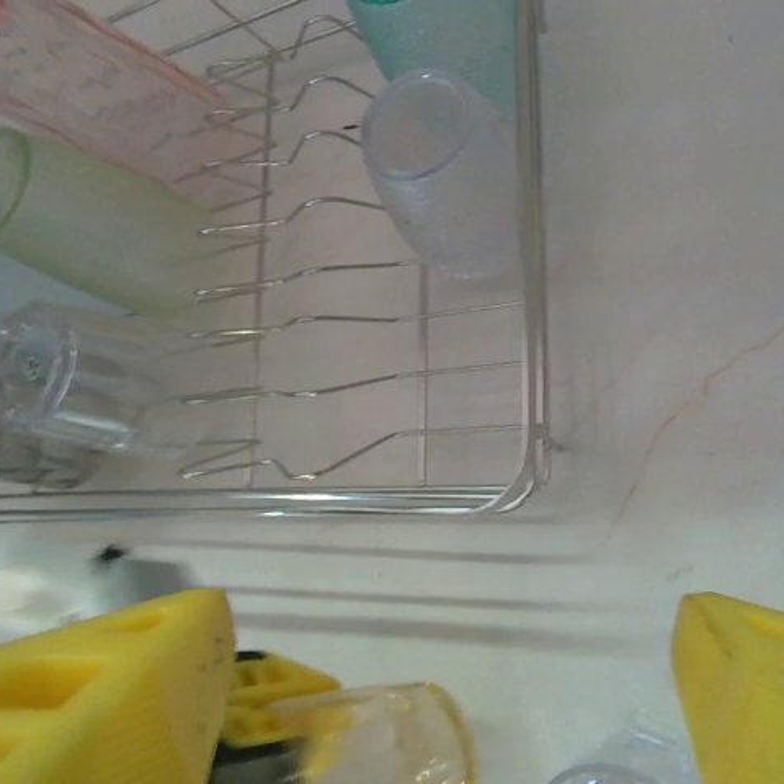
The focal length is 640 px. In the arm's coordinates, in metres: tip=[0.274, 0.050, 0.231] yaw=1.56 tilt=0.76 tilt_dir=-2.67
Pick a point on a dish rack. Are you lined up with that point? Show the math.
Dish rack: pixel (432, 428)
Going straight down, the gripper lands at: (647, 551)
Error right in the image ~ -0.108 m
Error up in the image ~ 0.061 m
Image right, in the arm's axes = (cos(yaw), sin(yaw)) = (cos(1.56), sin(1.56)) = (0.011, 1.000)
Image up, in the arm's axes = (-sin(yaw), cos(yaw)) = (-1.000, 0.011)
Move = error right * image right + error up * image up = -0.108 * (0.011, 1.000) + 0.061 * (-1.000, 0.011) = (-0.062, -0.107) m
Goal = tip + move = (0.274, 0.050) + (-0.062, -0.107) = (0.212, -0.057) m
Distance to move = sqrt((-0.062)**2 + (-0.107)**2) = 0.124 m
Lined up (within 0.02 m)? 0.124 >= 0.02, so no
